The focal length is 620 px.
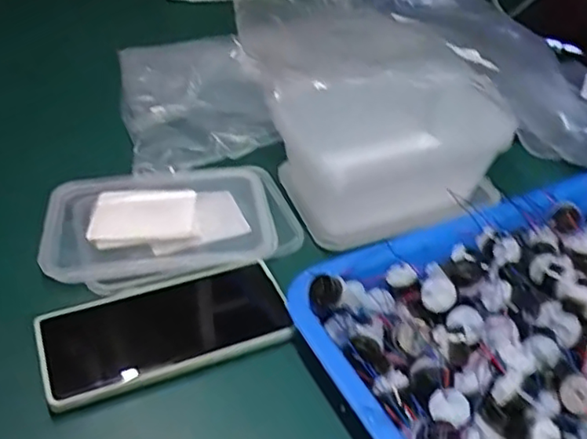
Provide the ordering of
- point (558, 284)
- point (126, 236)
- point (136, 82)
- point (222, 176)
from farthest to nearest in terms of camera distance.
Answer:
point (136, 82) → point (222, 176) → point (126, 236) → point (558, 284)

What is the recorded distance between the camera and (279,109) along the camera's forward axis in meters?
0.484

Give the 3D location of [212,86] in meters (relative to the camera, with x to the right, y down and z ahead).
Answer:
(-0.076, -0.125, 0.584)

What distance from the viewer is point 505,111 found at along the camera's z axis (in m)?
0.475

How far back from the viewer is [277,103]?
0.482 meters

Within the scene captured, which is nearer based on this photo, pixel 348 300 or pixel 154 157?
pixel 348 300

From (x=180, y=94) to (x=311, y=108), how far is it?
0.141 meters

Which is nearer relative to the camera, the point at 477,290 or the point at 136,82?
the point at 477,290

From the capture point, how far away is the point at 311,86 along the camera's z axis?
0.470 metres

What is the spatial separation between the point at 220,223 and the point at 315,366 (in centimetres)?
14.0

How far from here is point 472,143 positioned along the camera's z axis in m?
0.490

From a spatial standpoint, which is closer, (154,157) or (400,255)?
(400,255)

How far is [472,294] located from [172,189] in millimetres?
251

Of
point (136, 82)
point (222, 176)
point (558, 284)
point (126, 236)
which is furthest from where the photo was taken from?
point (136, 82)

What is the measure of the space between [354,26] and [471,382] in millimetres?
383

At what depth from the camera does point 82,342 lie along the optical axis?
422mm

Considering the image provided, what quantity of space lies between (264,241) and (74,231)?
0.138m

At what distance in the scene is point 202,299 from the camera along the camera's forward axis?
1.474 ft

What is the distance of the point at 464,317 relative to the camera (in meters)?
0.373

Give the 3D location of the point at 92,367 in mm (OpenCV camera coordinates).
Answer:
(-139, 102, 430)

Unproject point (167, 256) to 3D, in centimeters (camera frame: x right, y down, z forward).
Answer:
(-9.3, 2.7, 45.8)

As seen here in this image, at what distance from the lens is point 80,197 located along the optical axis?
1.625 ft

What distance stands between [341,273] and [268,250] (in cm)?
6.8
